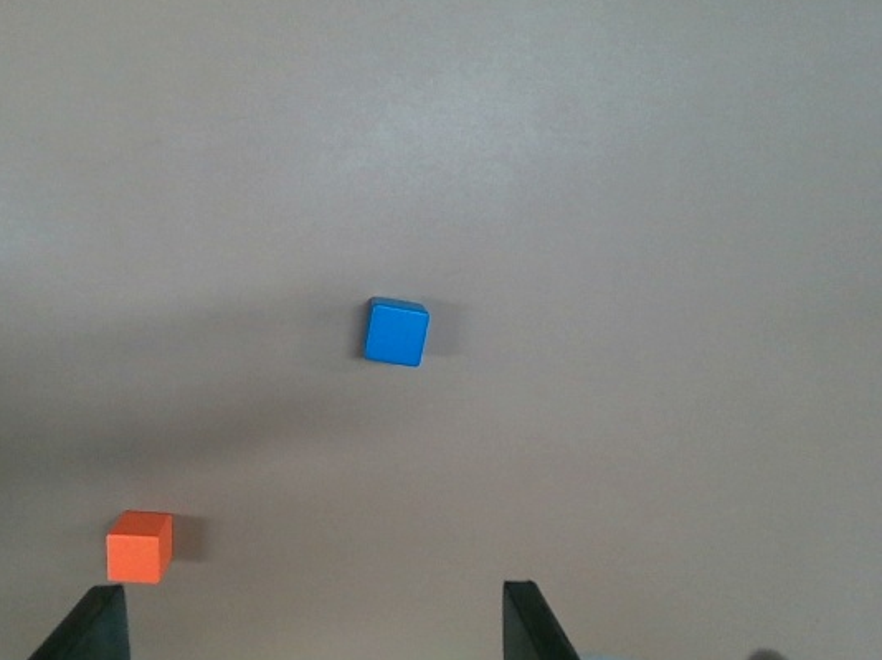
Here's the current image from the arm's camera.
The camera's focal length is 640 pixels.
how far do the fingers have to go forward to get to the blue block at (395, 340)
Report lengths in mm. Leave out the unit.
400

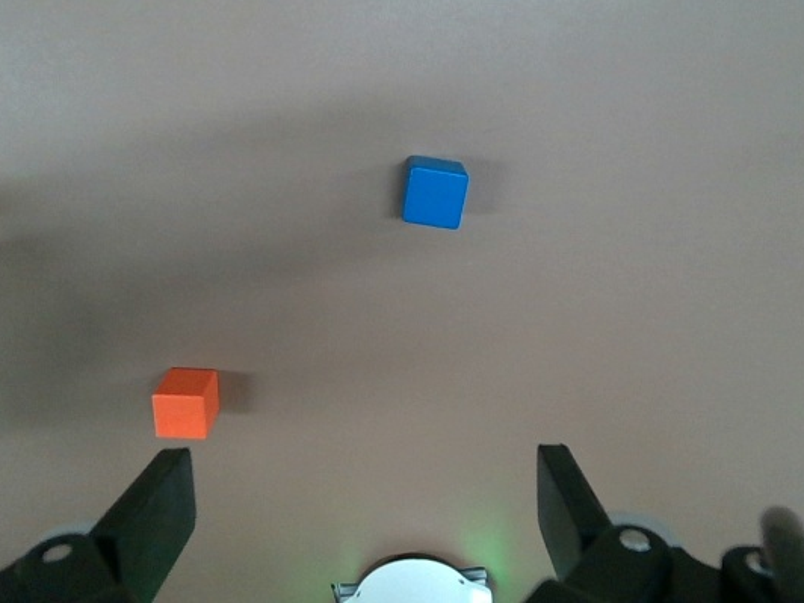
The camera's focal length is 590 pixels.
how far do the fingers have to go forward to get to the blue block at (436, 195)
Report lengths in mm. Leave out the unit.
343

